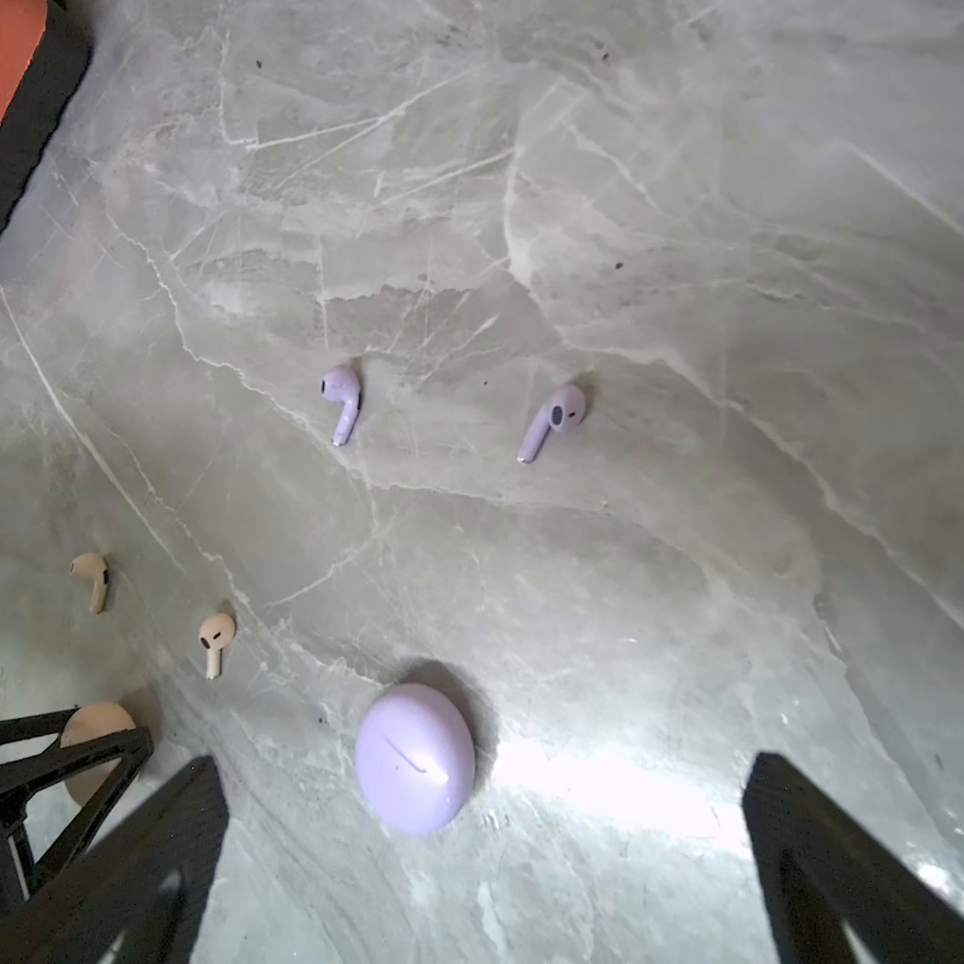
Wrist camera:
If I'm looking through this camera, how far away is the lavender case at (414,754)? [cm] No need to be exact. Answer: 20 cm
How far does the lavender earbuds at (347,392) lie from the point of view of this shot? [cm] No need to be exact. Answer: 23 cm
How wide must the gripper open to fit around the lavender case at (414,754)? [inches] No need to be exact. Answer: 2 in
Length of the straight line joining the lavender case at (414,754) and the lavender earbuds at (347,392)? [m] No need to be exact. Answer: 0.14 m
